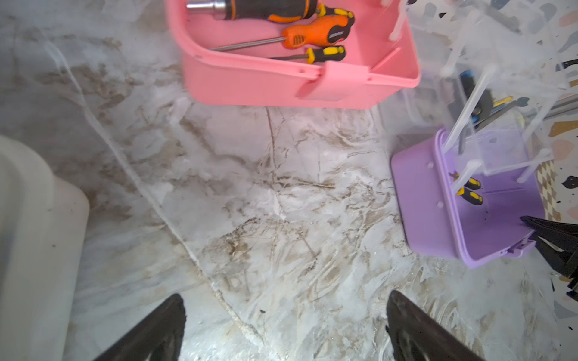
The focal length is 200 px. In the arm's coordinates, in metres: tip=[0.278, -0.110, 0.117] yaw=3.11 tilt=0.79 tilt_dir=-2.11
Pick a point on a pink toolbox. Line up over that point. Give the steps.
Pink toolbox: pixel (235, 78)
Spot straight below the gripper: (235, 267)
Gap right in the picture: about -0.018 m
Gap up in the picture: about 0.147 m
Picture right, in the arm's axes = (cos(yaw), sin(yaw)) = (cos(3.11), sin(3.11)) = (-1.000, 0.032)
Picture up, in the arm's axes = (-sin(yaw), cos(yaw)) = (-0.032, -1.000)
Move = gap right * picture right + gap up * picture up = -0.018 * (-1.000, 0.032) + 0.147 * (-0.032, -1.000) = (0.013, -0.148) m
New position = tip + move = (0.278, -0.110) + (0.013, -0.148) = (0.291, -0.258) m
Length of the move = sqrt(0.013^2 + (-0.148)^2) = 0.149 m
Lined up already (within 0.02 m)? 0.149 >= 0.02, so no
